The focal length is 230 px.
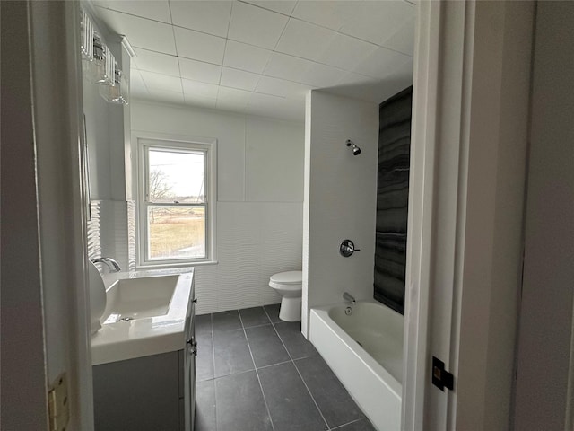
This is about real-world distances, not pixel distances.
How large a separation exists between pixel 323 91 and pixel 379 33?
755 mm

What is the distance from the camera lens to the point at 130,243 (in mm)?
1714

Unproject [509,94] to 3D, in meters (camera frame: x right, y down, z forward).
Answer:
(0.49, -0.26, 0.50)

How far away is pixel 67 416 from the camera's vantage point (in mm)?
331

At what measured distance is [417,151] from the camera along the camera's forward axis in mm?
566

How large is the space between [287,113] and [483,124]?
235 cm

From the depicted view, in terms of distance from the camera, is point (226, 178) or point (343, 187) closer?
point (343, 187)

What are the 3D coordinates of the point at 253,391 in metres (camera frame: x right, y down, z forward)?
(-0.23, 1.20, 1.57)

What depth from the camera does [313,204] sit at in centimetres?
210

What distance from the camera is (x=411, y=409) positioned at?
58 cm

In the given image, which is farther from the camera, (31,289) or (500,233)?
(500,233)

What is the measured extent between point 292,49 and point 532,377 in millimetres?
1827

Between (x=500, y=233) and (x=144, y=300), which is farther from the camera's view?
(x=144, y=300)

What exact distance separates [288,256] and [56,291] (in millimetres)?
2652

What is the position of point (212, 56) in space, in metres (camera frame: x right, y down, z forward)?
(-0.51, -1.09, 1.57)

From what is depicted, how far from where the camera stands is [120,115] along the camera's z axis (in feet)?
4.99

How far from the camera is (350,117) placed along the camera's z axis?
2.19 meters

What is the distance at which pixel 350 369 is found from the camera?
156cm

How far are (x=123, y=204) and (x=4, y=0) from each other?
1592mm

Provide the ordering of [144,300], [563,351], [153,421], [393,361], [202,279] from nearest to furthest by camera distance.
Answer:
[563,351] → [153,421] → [144,300] → [393,361] → [202,279]

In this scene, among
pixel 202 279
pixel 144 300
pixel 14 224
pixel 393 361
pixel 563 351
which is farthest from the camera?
pixel 202 279

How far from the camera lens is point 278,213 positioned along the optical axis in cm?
285

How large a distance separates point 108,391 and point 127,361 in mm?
117
